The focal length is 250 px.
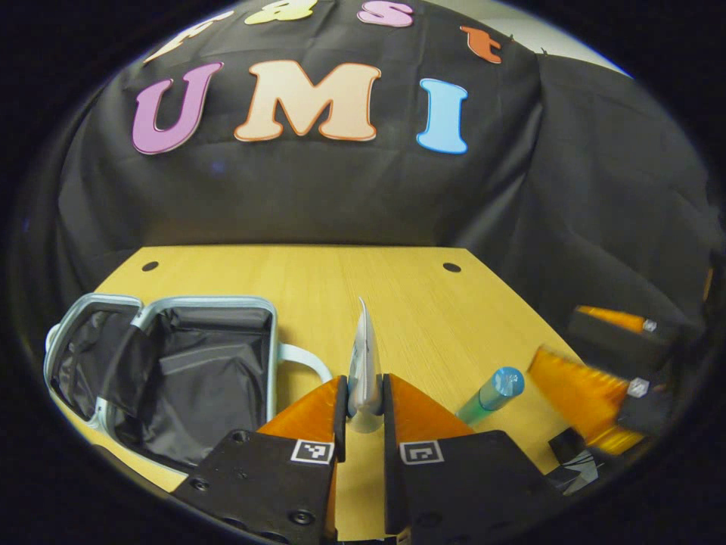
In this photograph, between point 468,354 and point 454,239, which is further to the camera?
point 454,239

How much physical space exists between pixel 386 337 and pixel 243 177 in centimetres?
52.1

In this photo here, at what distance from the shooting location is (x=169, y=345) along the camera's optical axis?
26.6 cm

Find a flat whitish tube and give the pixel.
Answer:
[362, 356]

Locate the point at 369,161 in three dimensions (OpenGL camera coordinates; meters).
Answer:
(0.015, 0.316, -0.550)

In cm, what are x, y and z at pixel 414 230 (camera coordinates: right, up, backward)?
(15.1, 14.3, -70.0)

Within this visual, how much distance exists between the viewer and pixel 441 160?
0.580 m

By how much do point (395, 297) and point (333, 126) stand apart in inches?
18.65

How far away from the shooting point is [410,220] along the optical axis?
67.5 cm

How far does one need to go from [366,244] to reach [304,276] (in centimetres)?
24.6

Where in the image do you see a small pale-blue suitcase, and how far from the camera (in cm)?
[187,371], 24.3 cm

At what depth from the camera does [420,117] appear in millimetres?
501

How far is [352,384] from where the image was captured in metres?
0.112

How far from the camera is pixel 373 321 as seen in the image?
41.2 centimetres

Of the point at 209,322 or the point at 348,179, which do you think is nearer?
the point at 209,322

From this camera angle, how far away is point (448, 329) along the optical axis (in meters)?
0.405

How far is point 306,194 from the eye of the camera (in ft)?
1.865

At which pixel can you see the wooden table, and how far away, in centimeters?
[309, 280], 50.8 centimeters

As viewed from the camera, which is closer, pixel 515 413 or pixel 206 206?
pixel 515 413

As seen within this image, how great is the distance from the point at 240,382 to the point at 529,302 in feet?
2.991
